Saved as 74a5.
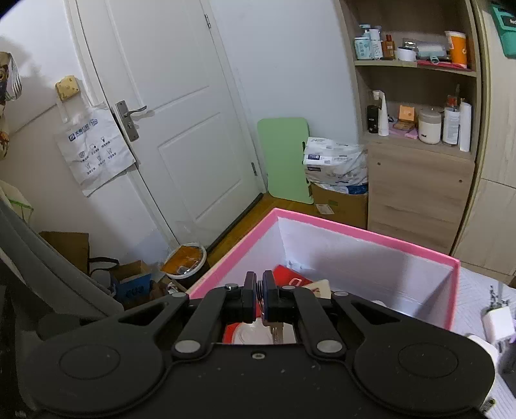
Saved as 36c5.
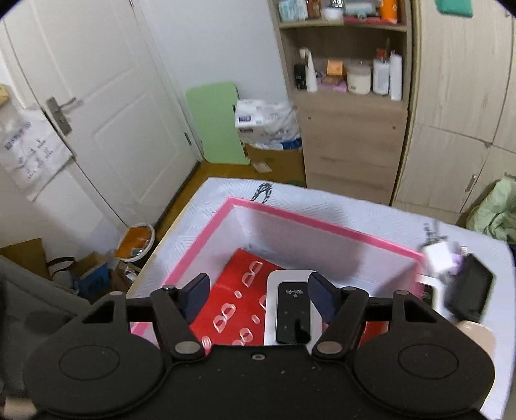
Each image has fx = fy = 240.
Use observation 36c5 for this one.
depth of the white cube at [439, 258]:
0.26 metres
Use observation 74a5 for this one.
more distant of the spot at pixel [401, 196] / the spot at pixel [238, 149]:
The spot at pixel [238, 149]
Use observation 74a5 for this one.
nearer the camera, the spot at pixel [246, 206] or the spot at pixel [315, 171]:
The spot at pixel [315, 171]
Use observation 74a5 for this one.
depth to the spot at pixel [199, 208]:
1.42 metres
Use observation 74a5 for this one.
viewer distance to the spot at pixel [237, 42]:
1.19 metres
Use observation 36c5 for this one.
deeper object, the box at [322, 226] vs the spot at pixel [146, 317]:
The box at [322, 226]
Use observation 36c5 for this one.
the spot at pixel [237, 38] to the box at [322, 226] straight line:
1.30 metres
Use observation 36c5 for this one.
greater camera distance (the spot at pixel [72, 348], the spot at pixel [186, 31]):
The spot at pixel [186, 31]
